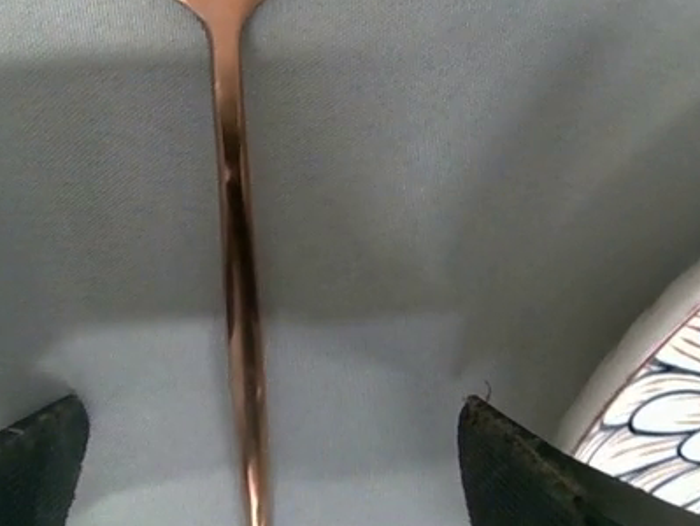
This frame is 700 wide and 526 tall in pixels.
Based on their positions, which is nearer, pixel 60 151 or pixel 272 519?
pixel 60 151

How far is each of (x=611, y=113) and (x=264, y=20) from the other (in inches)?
2.53

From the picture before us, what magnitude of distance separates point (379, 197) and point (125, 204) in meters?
0.046

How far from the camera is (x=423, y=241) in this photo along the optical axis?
0.449ft

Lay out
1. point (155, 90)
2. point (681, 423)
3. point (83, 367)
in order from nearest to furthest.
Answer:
point (155, 90) < point (83, 367) < point (681, 423)

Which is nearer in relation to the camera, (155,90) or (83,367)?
(155,90)

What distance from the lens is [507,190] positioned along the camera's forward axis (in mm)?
134

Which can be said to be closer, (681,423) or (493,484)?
(493,484)

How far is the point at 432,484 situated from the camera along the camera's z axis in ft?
0.585

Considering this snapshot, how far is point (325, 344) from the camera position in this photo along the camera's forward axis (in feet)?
0.482

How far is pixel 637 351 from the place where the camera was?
0.391 ft

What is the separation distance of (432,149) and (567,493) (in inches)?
2.51

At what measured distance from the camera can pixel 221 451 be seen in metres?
0.159

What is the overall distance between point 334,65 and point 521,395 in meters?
0.092

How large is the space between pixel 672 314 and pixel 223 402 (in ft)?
0.298

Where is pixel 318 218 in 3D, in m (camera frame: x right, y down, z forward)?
(-0.006, -0.008, 0.130)

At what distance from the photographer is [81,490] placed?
6.14 inches

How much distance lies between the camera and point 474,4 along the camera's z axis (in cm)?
11.3

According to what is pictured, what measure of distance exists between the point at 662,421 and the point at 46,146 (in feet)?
0.490

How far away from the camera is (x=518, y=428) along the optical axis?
0.121 meters

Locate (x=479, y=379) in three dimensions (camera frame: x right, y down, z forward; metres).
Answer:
(0.030, 0.027, 0.160)

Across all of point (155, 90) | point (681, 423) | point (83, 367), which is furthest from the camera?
point (681, 423)

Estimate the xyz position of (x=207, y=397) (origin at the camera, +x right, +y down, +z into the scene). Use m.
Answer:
(-0.032, 0.030, 0.149)
